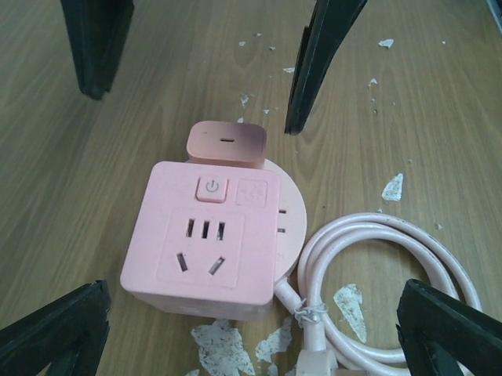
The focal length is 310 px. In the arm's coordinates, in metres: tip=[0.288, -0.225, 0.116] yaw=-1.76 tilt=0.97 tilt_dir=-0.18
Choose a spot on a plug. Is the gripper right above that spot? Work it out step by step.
Plug: at (201, 256)
Spot straight below the gripper: (253, 311)
Error right in the image ≈ -0.019 m
Error up in the image ≈ 0.021 m
Image right, in the arm's axes = (cos(yaw), sin(yaw)) = (cos(-1.76), sin(-1.76)) = (-0.188, -0.982)
Image up, in the arm's axes = (-sin(yaw), cos(yaw)) = (0.982, -0.188)
Move = error right × image right + error up × image up = -0.019 × (-0.188, -0.982) + 0.021 × (0.982, -0.188) = (0.024, 0.015) m
Goal = tip + move = (0.288, -0.225) + (0.024, 0.015) = (0.312, -0.210) m
Distance to move = √(0.024² + 0.015²) = 0.028 m
Lined up (within 0.02 m)? 0.028 ≥ 0.02, so no
